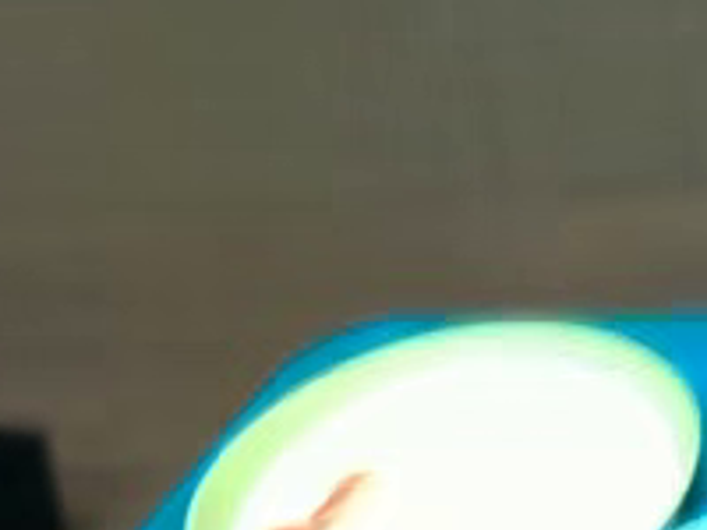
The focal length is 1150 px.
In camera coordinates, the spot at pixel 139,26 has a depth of 76.7 centimetres.
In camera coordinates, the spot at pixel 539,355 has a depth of 48.0 centimetres.
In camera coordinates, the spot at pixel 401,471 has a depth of 45.3 centimetres.
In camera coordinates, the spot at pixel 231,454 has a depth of 46.5 centimetres.
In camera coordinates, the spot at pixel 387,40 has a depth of 68.4 centimetres.
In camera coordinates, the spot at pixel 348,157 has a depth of 73.4 centimetres.
